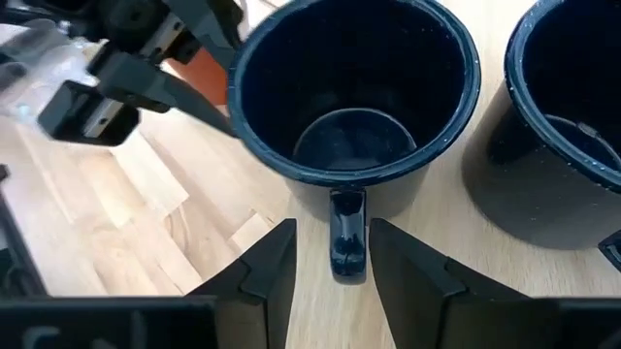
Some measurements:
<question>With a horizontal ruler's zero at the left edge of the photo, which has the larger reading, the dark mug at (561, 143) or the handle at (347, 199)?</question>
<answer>the dark mug</answer>
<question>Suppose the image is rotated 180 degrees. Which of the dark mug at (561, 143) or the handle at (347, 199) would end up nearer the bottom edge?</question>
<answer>the dark mug</answer>
